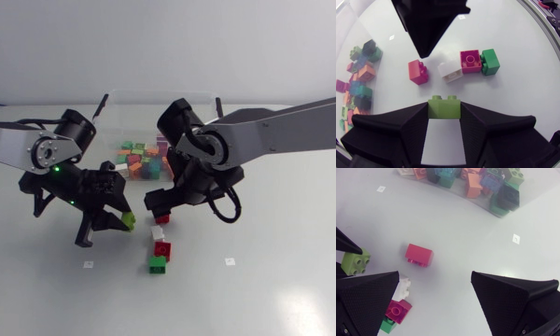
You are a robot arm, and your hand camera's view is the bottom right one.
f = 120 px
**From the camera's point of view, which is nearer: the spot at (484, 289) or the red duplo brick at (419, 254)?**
The spot at (484, 289).

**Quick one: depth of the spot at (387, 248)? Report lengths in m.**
About 0.174 m.

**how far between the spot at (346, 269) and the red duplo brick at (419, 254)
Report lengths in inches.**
About 3.9 in.

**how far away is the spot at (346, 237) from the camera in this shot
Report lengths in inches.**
About 3.6 in.

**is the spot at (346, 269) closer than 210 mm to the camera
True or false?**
True.

